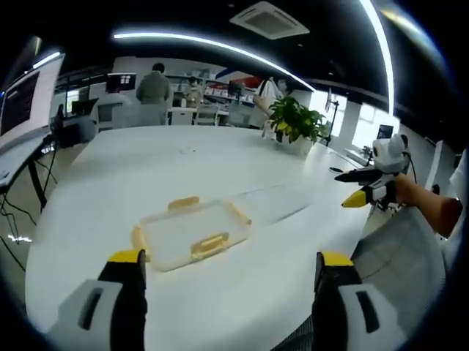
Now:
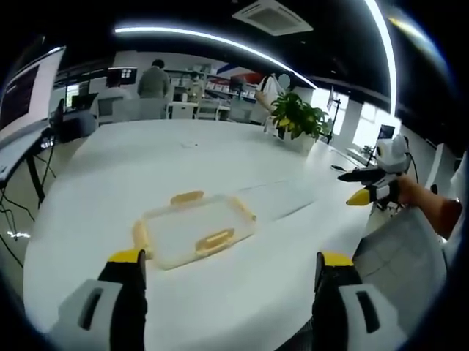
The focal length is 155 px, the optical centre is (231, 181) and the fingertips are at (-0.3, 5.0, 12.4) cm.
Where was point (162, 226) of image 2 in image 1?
[159, 230]
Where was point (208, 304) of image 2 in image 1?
[204, 305]
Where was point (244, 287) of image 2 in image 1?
[239, 289]
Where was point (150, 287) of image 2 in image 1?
[150, 287]
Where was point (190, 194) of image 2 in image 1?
[186, 200]
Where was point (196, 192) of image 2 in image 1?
[192, 198]
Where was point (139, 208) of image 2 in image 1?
[137, 213]
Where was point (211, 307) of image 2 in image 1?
[207, 308]
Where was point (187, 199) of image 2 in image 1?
[183, 204]
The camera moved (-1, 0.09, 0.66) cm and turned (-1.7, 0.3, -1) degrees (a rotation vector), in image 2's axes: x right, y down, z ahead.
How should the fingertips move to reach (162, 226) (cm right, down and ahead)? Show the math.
In image 1: (159, 230)
Lens distortion: too large to triangulate
Depth ≈ 22.1 cm
Right of the camera ≈ -11.1 cm
Down from the camera ≈ 7.2 cm
Offset = (right, down, depth) − fingertips = (-11.1, 7.2, 22.1) − (-0.3, 5.0, 12.4) = (-10.8, 2.2, 9.7) cm
Between the fingers? no
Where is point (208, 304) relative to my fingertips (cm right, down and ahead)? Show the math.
In image 1: (204, 305)
Lens distortion: too large to triangulate
Depth ≈ 13.4 cm
Right of the camera ≈ -2.7 cm
Down from the camera ≈ 14.2 cm
Offset = (right, down, depth) − fingertips = (-2.7, 14.2, 13.4) − (-0.3, 5.0, 12.4) = (-2.4, 9.2, 1.0) cm
Between the fingers? no
